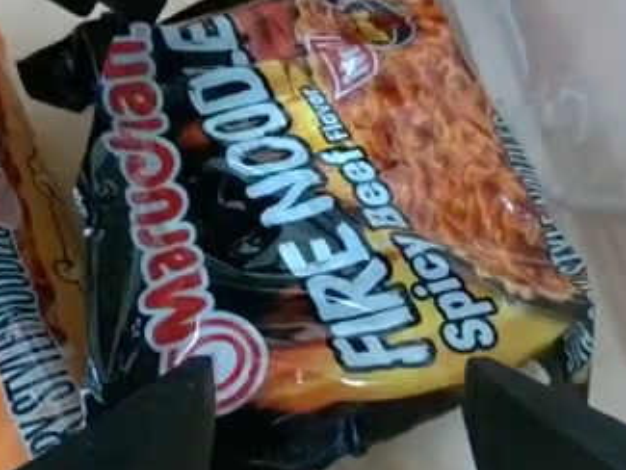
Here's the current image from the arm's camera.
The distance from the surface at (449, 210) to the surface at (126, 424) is 8.6 cm.
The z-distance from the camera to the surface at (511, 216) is 13.8 cm.
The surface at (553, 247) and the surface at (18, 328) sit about 11.8 cm from each other.
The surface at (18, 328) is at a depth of 13.4 cm.
